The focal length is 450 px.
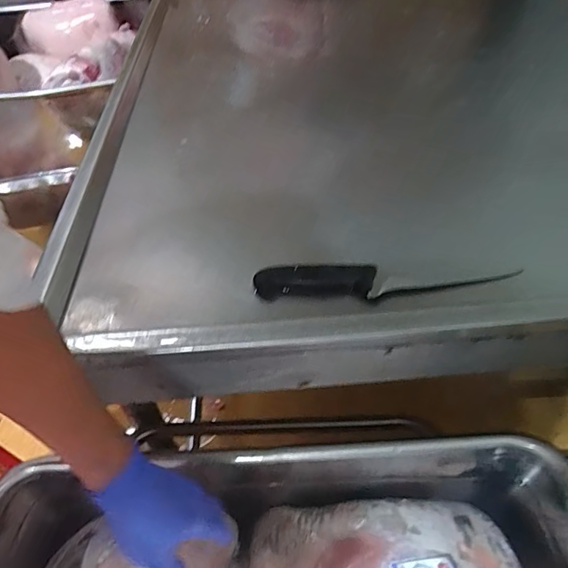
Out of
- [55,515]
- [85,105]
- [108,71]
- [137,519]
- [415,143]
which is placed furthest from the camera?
[85,105]

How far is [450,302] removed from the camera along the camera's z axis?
0.468m

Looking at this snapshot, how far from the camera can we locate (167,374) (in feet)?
1.551

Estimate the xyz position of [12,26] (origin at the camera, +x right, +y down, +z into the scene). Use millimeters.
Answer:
(-971, -921, 1614)

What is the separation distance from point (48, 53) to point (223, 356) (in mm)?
1661

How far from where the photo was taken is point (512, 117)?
2.890ft

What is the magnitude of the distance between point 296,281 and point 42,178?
1238 mm

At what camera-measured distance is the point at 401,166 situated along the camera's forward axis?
1.223 m

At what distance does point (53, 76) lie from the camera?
1.249 metres

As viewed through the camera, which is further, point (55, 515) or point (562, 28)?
point (562, 28)

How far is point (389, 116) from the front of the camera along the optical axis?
1113 mm

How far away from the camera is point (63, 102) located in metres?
1.324

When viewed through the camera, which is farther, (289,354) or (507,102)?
(507,102)

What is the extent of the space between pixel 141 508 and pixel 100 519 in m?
0.270

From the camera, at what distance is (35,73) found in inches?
60.75

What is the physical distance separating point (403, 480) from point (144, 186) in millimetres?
1700

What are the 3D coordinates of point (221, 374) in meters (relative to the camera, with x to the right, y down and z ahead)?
(-0.065, 0.096, 0.477)

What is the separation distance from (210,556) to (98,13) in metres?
1.705

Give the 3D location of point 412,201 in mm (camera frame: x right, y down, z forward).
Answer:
(349, -225, 1232)

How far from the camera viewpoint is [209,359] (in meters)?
0.453

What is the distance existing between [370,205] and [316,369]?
1.047 metres

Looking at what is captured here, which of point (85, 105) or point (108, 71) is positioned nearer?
point (108, 71)

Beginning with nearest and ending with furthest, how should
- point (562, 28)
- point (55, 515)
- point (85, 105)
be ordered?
point (55, 515)
point (562, 28)
point (85, 105)
